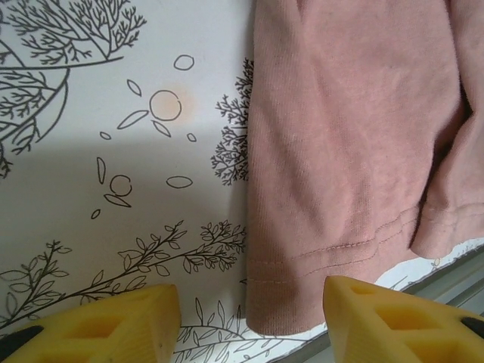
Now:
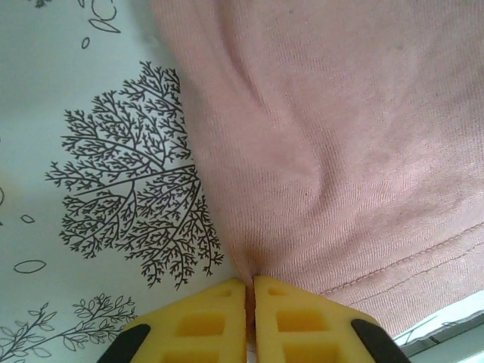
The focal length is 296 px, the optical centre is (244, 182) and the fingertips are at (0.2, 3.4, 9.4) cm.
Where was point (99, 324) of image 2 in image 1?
[215, 249]
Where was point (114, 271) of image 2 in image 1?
[239, 201]
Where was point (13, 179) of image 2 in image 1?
[193, 100]
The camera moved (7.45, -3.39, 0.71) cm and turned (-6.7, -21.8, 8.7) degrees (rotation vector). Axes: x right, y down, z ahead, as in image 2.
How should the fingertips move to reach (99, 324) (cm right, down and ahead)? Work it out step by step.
In image 1: (215, 249)
Lens distortion: small
With the camera's turn undone = (215, 249) rotated by (6.7, 21.8, -8.7) degrees = (337, 210)
Shift in x = 337 − 99 = 238 px
Pixels from centre = 337 − 244 = 93 px
Depth = (focal length × move right − pixels from centre × move ahead) ÷ shift = (296 × 7.45 − 93 × 0.71) ÷ 238 = (2205.2 − 66.03) ÷ 238 = 2139.17 ÷ 238 = 9.0 cm
Right of the camera = (x − centre x) × depth ÷ focal length = (99 − 244) × 9.0 ÷ 296 = -4.4 cm
Down from the camera = (y − centre y) × depth ÷ focal length = (324 − 182) × 9.0 ÷ 296 = 4.3 cm
From the fingertips = (right, down, depth) − fingertips = (-4.4, 4.3, 9.0) − (0.2, 3.4, 9.4) = (-4.6, 0.9, -0.4) cm
Between the fingers? maybe
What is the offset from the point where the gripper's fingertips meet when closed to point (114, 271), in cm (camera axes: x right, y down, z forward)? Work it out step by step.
In image 1: (239, 201)
Lens distortion: small
With the camera's turn undone = (239, 201) rotated by (6.7, 21.8, -8.7) degrees = (357, 158)
Shift in x = 357 − 114 = 243 px
Pixels from centre = 357 − 244 = 113 px
Depth = (focal length × move right − pixels from centre × move ahead) ÷ shift = (296 × 7.45 − 113 × 0.71) ÷ 243 = (2205.2 − 80.23) ÷ 243 = 2124.97 ÷ 243 = 8.7 cm
Right of the camera = (x − centre x) × depth ÷ focal length = (114 − 244) × 8.7 ÷ 296 = -3.8 cm
Down from the camera = (y − centre y) × depth ÷ focal length = (271 − 182) × 8.7 ÷ 296 = 2.6 cm
From the fingertips = (right, down, depth) − fingertips = (-3.8, 2.6, 8.7) − (0.2, 3.4, 9.4) = (-4.0, -0.8, -0.7) cm
Between the fingers? maybe
